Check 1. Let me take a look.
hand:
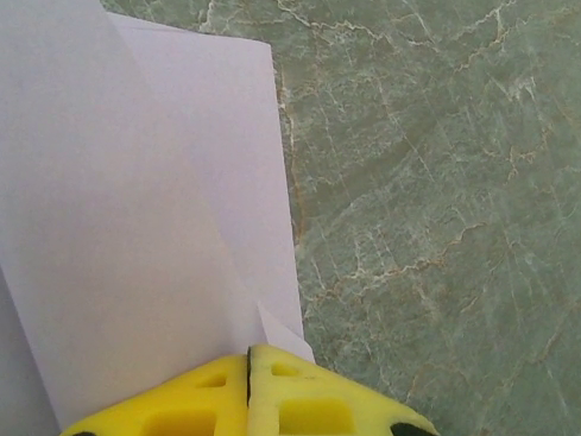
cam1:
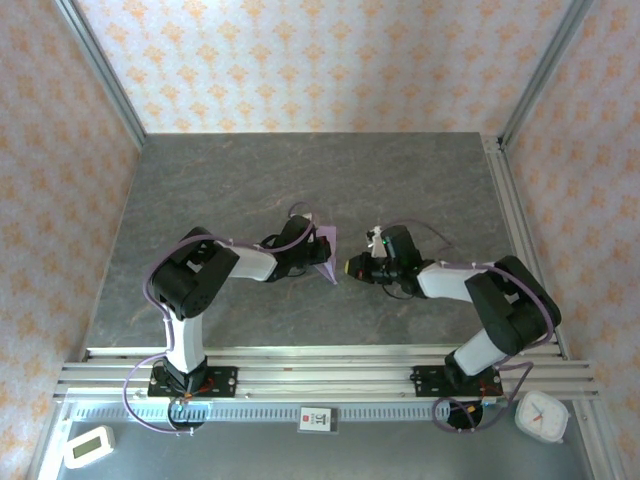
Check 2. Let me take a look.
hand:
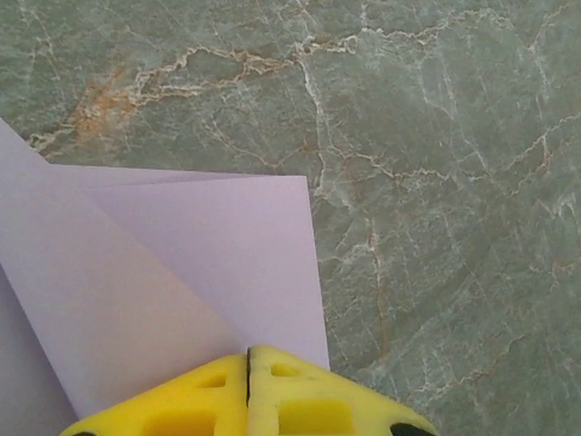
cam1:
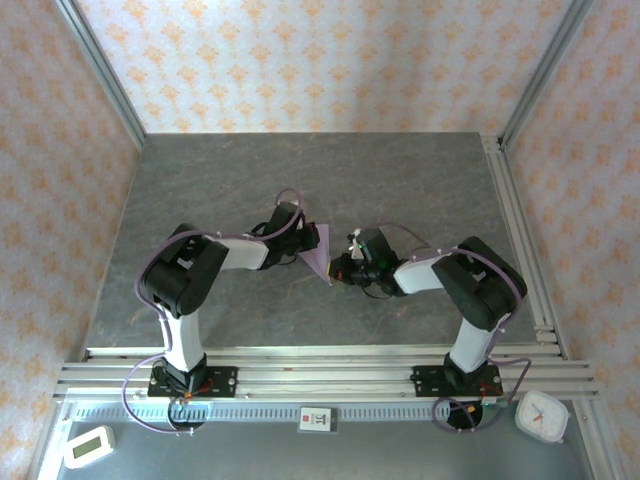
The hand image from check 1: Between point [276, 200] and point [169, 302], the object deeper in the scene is point [276, 200].
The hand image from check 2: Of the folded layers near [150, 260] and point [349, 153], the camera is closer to the folded layers near [150, 260].
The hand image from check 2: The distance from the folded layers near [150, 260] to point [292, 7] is 0.09 metres.
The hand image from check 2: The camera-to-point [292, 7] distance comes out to 0.14 metres.
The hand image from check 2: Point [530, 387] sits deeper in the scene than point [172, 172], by 0.08 metres.
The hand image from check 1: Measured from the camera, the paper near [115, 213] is 0.08 metres away.
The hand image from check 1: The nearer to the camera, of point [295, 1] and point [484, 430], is point [295, 1].
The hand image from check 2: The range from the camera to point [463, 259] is 0.17 metres.
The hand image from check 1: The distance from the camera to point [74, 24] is 0.08 metres.
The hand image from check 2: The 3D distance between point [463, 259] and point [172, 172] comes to 0.11 metres.
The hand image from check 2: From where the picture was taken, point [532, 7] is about 0.23 metres away.
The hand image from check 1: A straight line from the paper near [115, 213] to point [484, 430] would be 0.13 metres long.
